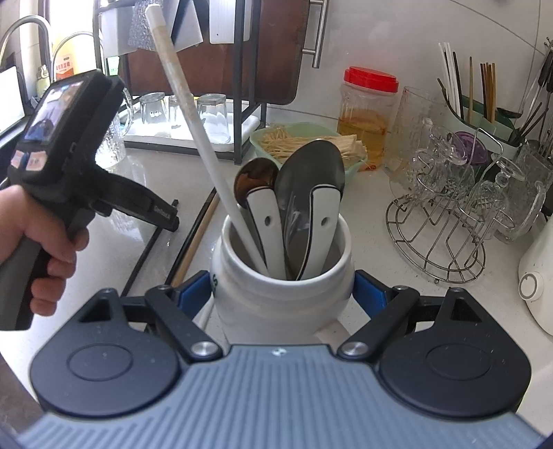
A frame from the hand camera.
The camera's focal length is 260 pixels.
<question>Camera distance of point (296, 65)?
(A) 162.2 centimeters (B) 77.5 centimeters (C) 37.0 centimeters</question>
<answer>C</answer>
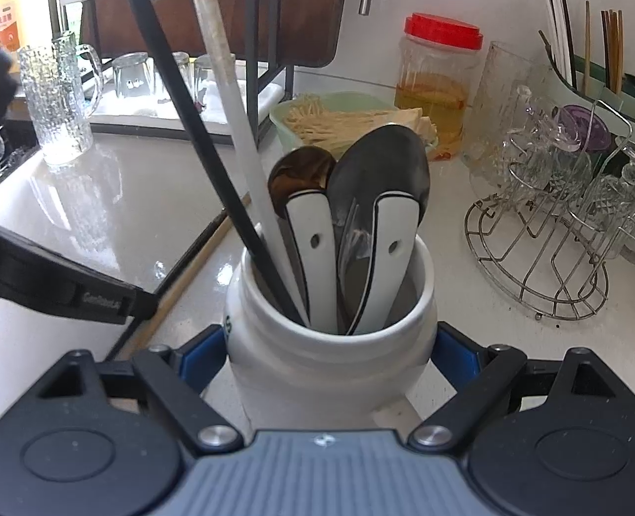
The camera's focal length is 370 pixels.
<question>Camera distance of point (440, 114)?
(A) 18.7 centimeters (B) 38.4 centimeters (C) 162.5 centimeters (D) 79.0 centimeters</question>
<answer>B</answer>
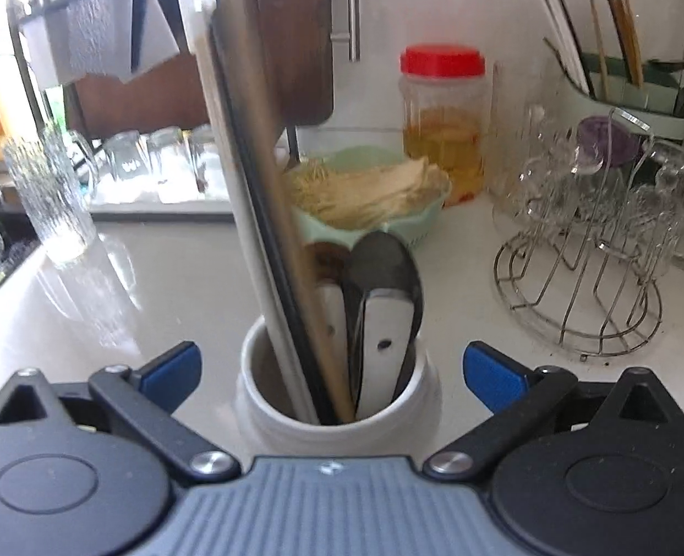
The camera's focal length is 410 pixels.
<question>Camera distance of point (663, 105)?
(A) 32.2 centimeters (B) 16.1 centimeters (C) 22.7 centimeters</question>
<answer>A</answer>
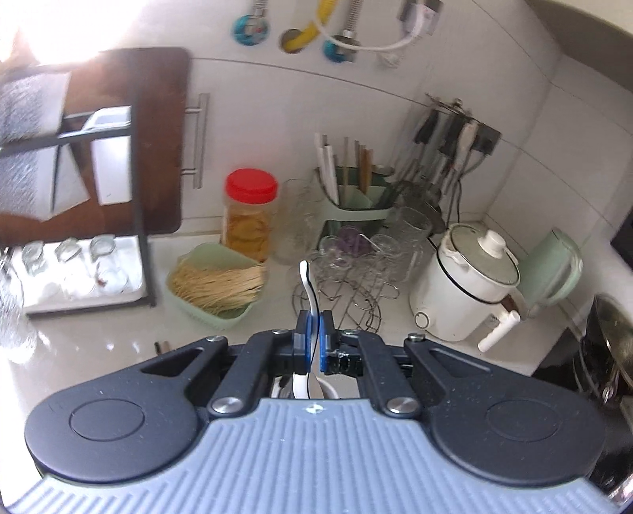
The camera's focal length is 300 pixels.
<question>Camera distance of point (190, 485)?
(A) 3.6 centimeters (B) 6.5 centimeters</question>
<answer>A</answer>
